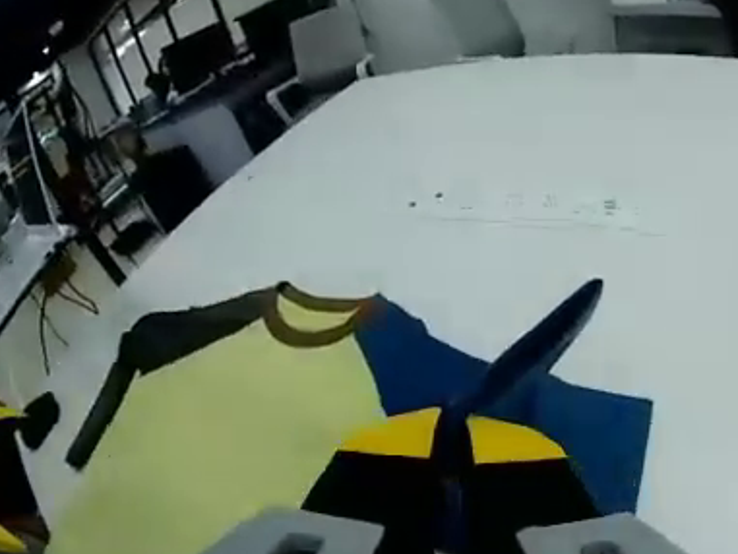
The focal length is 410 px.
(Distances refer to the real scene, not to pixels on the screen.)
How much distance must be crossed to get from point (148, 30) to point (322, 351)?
5.677 metres

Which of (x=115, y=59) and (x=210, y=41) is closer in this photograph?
(x=210, y=41)

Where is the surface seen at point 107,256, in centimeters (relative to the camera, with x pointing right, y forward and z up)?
(-62.8, 82.9, 2.6)

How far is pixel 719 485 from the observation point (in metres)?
0.153

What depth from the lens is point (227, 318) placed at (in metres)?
0.449

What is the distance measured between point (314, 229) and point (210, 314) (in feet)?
0.574

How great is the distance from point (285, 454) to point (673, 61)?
0.932 m

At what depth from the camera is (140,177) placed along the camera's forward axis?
7.977ft

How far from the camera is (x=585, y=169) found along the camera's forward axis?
42.1cm

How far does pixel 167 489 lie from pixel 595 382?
1.201 ft

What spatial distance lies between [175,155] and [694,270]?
8.837ft

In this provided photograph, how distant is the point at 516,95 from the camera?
64.4 centimetres

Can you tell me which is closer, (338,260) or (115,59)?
(338,260)

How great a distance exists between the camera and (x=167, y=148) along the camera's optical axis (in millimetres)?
2409

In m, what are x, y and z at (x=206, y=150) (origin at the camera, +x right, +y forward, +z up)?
(-1.002, 2.233, 0.720)

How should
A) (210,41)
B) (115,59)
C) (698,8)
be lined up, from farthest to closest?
(115,59) → (210,41) → (698,8)

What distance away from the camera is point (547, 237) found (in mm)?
367

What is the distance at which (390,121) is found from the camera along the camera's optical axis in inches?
29.16

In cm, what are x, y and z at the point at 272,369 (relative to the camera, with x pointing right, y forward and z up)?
(-9.2, 37.1, -8.7)

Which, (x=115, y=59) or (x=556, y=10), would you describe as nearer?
(x=556, y=10)

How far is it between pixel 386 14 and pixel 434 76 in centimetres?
165.2

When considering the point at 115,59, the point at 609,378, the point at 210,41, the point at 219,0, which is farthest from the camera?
the point at 115,59

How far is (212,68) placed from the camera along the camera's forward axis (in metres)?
2.554
